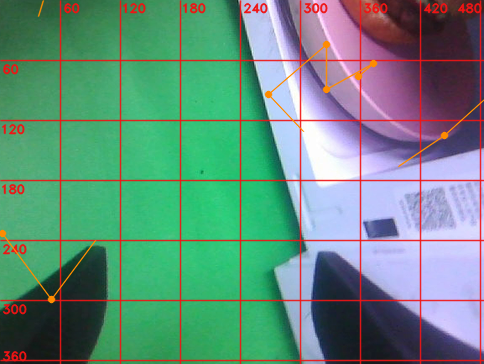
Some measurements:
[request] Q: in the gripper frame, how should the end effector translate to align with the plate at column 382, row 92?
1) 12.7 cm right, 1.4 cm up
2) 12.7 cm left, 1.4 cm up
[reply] 1) 12.7 cm right, 1.4 cm up
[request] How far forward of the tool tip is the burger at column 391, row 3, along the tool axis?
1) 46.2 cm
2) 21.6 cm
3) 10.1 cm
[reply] 2) 21.6 cm
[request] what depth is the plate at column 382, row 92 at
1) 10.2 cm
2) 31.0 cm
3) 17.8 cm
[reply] 2) 31.0 cm
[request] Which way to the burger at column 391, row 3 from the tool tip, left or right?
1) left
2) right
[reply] 2) right
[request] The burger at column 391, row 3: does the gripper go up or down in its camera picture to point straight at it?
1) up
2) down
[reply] 1) up
